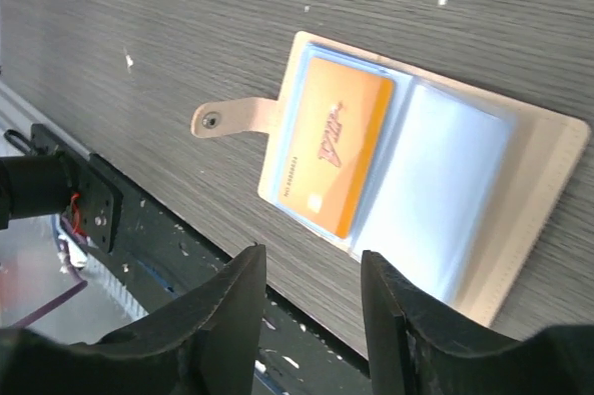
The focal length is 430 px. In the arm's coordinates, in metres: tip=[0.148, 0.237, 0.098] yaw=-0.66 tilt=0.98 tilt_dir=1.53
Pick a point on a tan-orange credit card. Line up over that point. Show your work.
Tan-orange credit card: at (346, 93)
Spot straight below the gripper: (414, 229)
Gap right in the picture ≈ -0.040 m
Gap up in the picture ≈ 0.064 m
Picture right, in the arm's axes = (cos(yaw), sin(yaw)) = (cos(-0.66), sin(-0.66)) = (0.790, -0.613)
Picture up, in the arm's axes = (-sin(yaw), cos(yaw)) = (0.613, 0.790)
Move = gap right × picture right + gap up × picture up = -0.040 × (0.790, -0.613) + 0.064 × (0.613, 0.790) = (0.008, 0.075) m
New position = tip + move = (0.148, 0.237) + (0.008, 0.075) = (0.156, 0.312) m
Length of the move = √(0.008² + 0.075²) = 0.075 m
Lined up to begin with (within 0.02 m)? 0.075 ≥ 0.02, so no
